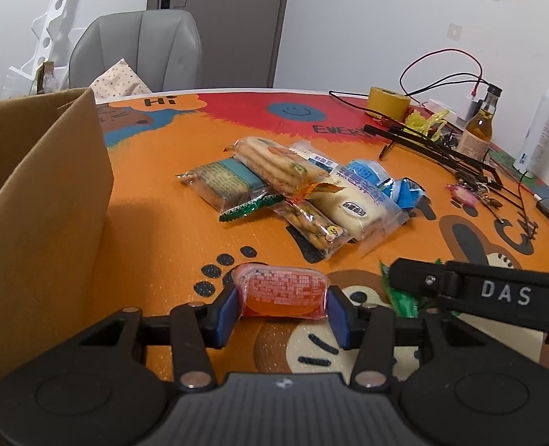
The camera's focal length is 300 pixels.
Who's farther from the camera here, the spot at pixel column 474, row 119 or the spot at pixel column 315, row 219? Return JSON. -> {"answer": "spot at pixel column 474, row 119"}
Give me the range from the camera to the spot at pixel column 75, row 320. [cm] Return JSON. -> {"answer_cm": 11.5}
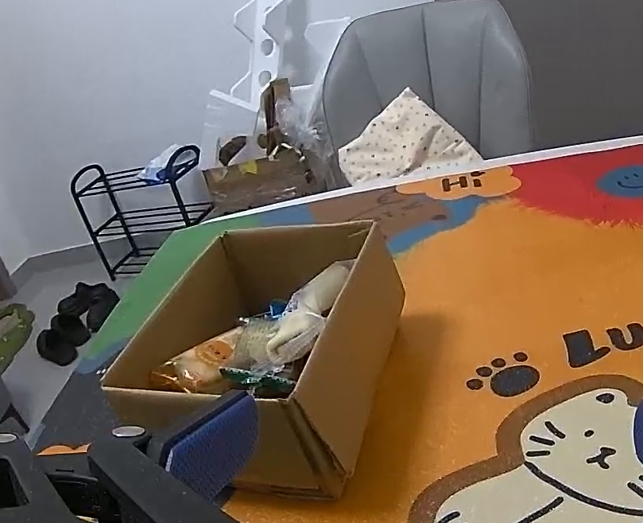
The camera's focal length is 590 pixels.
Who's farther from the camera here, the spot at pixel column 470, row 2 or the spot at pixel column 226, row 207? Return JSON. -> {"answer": "spot at pixel column 226, row 207"}
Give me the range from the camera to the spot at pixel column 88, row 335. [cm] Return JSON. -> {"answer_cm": 231.2}
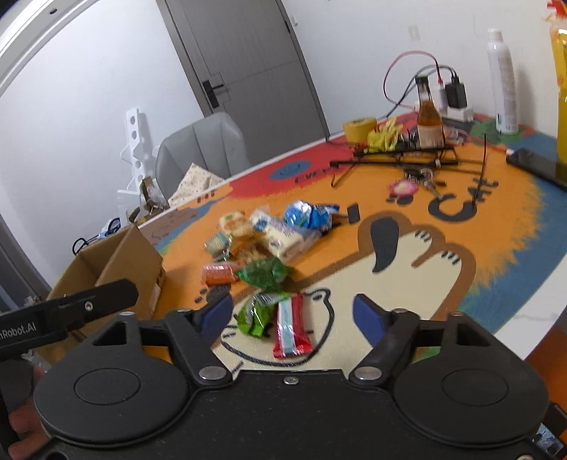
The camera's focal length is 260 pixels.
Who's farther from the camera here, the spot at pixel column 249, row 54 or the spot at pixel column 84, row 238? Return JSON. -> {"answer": "spot at pixel column 84, row 238"}
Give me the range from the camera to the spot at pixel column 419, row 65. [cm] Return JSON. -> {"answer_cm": 72.0}
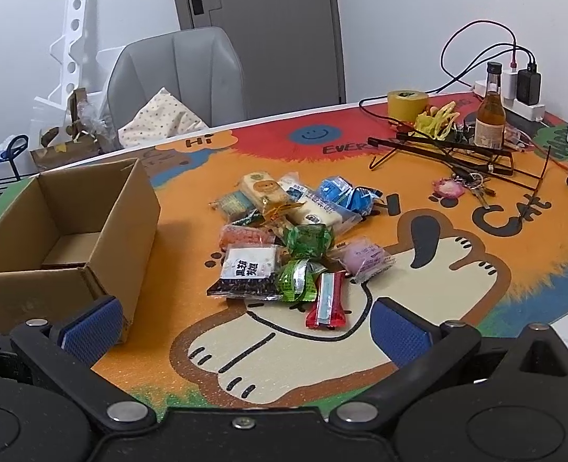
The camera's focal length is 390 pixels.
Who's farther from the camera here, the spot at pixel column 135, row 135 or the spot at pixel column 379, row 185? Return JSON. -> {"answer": "spot at pixel column 135, row 135"}
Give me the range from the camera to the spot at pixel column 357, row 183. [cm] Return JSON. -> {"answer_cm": 54.5}
